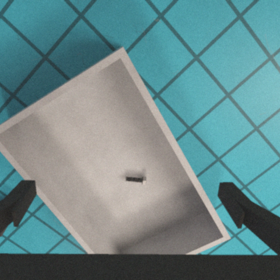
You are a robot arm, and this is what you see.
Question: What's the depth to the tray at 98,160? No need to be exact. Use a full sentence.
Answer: Looking through the camera, the tray at 98,160 is about 0.24 m away.

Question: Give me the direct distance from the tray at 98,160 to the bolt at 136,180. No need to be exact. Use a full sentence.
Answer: The segment joining the tray at 98,160 and the bolt at 136,180 has a length of 0.04 m.

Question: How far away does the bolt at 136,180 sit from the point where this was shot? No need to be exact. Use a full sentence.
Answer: Along the camera's viewing axis, the bolt at 136,180 is 0.24 m out.

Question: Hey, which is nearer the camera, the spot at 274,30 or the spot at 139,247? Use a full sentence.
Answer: Between the spot at 274,30 and the spot at 139,247, the one that comes first in depth is the spot at 274,30.

